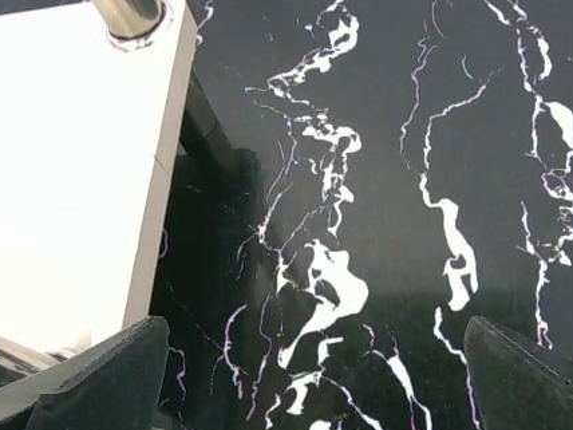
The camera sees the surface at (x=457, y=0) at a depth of 29.4 cm.
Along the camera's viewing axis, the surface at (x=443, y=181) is 23.8 cm out.
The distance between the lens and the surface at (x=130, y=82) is 21.9 cm.
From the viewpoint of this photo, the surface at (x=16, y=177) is 21.1 cm away.
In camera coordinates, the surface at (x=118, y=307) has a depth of 17.3 cm.
